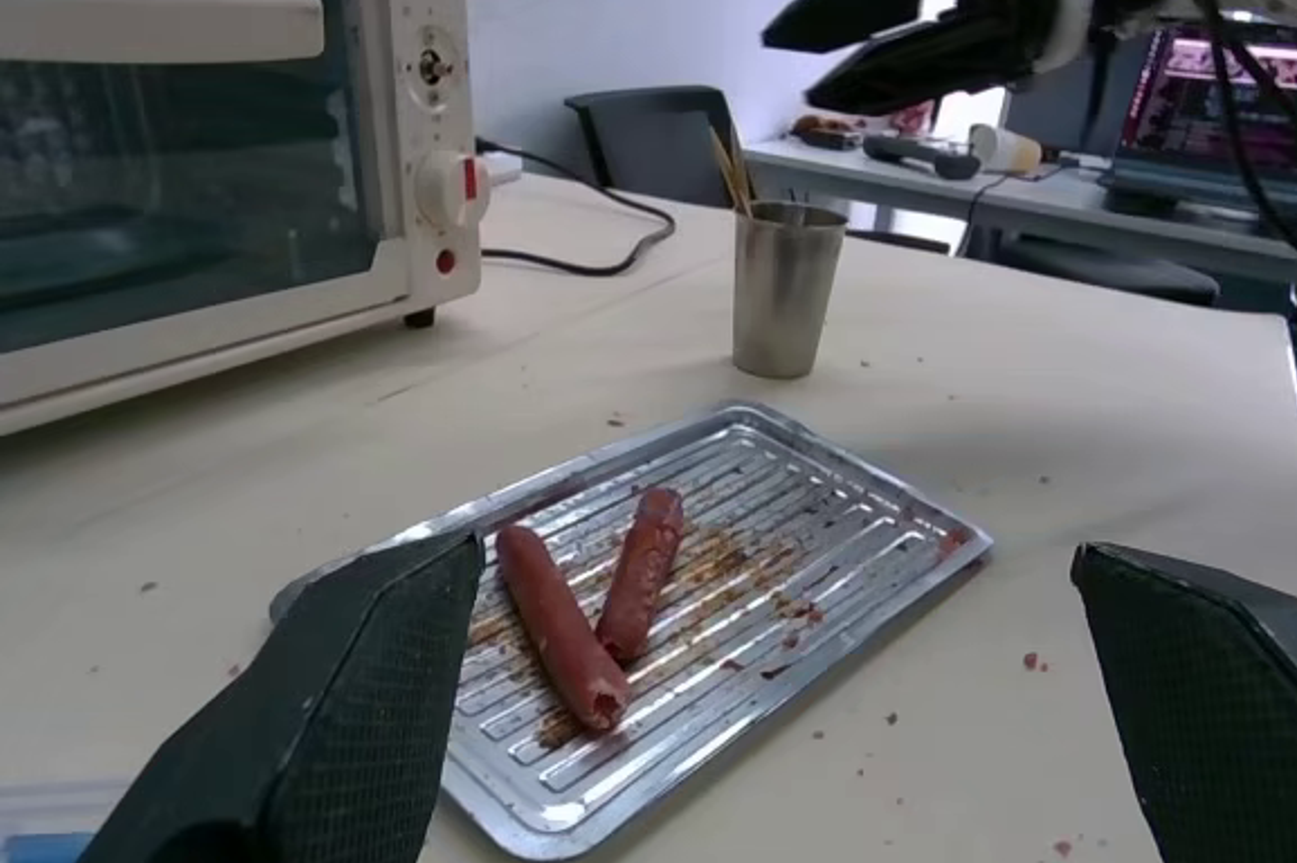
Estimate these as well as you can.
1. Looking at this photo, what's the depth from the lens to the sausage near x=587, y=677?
24.6 cm
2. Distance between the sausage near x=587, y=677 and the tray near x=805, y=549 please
11.4 cm
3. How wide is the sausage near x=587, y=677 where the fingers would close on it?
1.6 cm
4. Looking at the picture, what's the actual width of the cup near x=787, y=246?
5.3 cm
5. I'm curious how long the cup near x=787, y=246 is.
10.2 cm
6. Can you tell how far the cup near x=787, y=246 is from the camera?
47.2 cm
